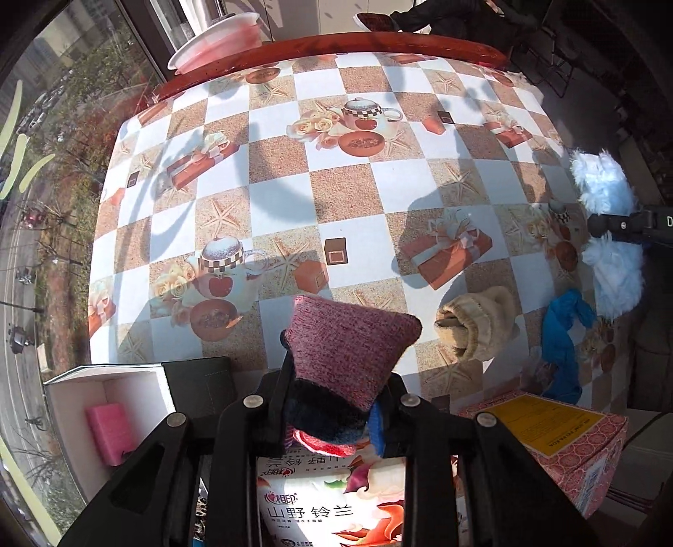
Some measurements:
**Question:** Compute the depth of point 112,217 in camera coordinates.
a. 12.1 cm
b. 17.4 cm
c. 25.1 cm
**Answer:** c

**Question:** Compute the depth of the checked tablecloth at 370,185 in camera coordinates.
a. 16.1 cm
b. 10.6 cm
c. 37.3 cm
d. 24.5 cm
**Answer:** d

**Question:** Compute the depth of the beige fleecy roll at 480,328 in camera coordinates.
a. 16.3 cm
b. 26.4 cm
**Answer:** a

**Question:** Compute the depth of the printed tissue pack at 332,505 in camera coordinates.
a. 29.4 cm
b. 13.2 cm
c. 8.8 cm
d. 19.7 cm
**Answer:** b

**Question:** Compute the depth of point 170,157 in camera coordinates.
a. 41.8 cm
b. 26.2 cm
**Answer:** b

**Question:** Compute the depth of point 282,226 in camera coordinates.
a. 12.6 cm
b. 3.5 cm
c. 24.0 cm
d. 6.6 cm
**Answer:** c

